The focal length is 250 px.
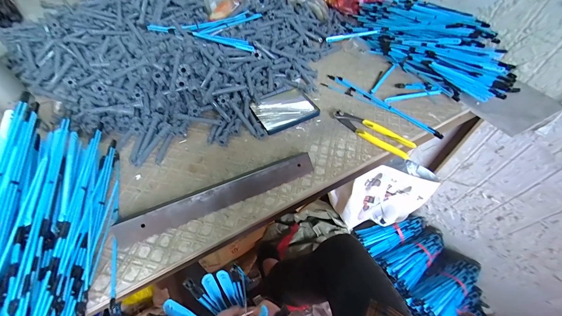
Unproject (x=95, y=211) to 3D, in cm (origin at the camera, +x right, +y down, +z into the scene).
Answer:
(-26.4, 7.6, 35.3)

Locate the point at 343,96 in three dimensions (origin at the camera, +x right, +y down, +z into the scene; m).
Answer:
(0.144, -0.142, 0.571)

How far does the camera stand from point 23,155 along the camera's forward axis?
0.310 m

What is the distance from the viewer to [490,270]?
2.750 ft

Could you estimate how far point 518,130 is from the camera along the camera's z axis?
1.639 ft

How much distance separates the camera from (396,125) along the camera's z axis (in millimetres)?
517

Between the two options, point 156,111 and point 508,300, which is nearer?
point 156,111

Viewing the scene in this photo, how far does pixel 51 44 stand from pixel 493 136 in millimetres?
1152

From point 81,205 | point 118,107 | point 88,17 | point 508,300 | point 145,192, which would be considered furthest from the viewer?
point 508,300

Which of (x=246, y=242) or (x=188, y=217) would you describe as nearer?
(x=188, y=217)

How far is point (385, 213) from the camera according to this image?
88.2 cm

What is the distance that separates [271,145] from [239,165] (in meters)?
0.073

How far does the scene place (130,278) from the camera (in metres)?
0.330

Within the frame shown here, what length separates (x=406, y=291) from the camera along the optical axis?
82.6 cm

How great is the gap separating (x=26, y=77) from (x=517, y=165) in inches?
48.19

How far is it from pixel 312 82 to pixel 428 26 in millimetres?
330

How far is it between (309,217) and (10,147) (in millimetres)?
903

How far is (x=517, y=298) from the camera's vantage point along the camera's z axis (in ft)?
2.556

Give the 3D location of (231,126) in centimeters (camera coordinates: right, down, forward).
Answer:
(-9.8, -6.2, 48.9)

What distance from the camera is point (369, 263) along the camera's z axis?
1.788 ft

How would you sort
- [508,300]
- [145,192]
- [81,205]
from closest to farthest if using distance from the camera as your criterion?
[81,205] → [145,192] → [508,300]

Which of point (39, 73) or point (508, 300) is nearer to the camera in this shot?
point (39, 73)

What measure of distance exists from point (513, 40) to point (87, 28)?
40.20 inches
